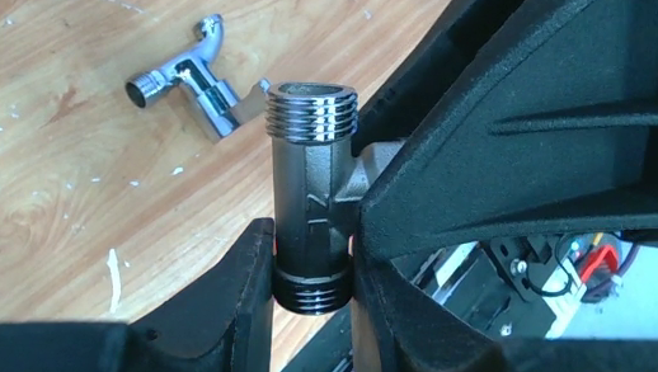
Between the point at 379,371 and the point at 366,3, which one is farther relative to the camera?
the point at 366,3

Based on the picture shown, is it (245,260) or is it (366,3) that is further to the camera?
(366,3)

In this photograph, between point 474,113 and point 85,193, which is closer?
point 474,113

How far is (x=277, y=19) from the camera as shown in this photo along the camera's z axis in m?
0.370

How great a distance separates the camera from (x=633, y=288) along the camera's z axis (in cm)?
53.9

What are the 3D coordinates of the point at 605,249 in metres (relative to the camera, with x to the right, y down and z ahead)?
(0.256, 0.059, 0.513)

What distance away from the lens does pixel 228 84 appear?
1.054 feet

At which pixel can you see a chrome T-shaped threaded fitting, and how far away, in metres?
(313, 179), 0.114 metres

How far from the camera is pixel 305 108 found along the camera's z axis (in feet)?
0.352

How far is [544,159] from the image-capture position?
11.8 centimetres

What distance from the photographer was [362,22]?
1.334 ft

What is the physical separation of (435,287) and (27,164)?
0.933 feet

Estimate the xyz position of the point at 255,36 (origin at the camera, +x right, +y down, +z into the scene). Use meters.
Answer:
(-0.049, -0.099, 0.360)

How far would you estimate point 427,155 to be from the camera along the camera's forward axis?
0.110m

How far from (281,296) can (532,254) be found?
377 millimetres

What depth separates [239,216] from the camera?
0.341 m

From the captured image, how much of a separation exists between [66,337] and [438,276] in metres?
0.400

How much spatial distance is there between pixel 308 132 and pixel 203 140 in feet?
0.779
